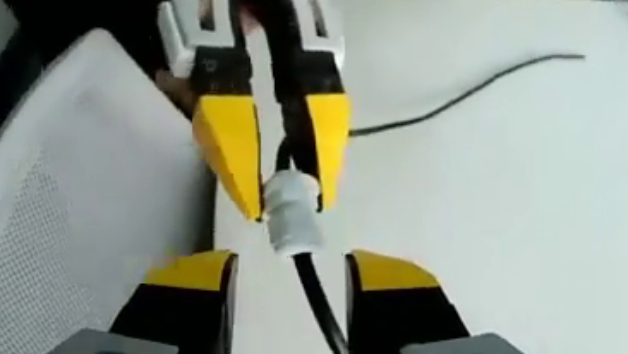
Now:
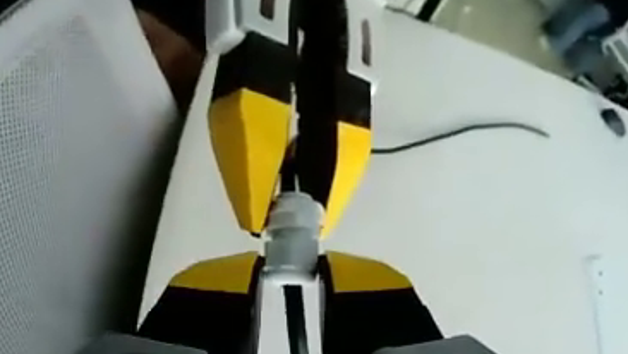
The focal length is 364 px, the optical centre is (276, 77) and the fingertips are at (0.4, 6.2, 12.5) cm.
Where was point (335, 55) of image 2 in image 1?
[289, 40]
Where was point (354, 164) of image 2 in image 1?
[333, 128]
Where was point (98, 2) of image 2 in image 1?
[101, 69]
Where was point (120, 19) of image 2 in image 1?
[127, 77]
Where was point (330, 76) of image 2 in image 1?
[289, 59]
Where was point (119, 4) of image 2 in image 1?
[121, 64]
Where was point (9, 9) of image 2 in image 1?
[21, 99]
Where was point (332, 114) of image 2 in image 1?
[300, 91]
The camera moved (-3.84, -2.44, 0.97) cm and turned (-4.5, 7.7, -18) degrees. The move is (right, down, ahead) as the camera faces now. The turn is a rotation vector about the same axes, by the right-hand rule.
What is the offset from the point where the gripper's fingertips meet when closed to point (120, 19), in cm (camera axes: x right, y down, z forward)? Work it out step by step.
In image 1: (127, 77)
Lens distortion: noticeable, but triangulation still works here
Corrected for the turn = (127, 77) rotated by (4.5, -7.7, 18) degrees = (78, -10)
Shift in x = 78 - 120 = -42 px
Pixels from centre = 78 - 276 = -198 px
Depth = (focal length · move right - pixels from centre · move ahead) / shift = (364 · (-3.84) - (-198) · 0.97) / (-42) = (-1397.76 - (-192.06)) / (-42) = -1205.7 / (-42) = 28.7 cm
Right of the camera ≈ -13.3 cm
Down from the camera ≈ -4.9 cm
From the fingertips = (right, down, depth) - fingertips = (-13.3, -4.9, 28.7) - (0.4, 6.2, 12.5) = (-13.7, -11.1, 16.2) cm
Is that point where the fingertips would close? no
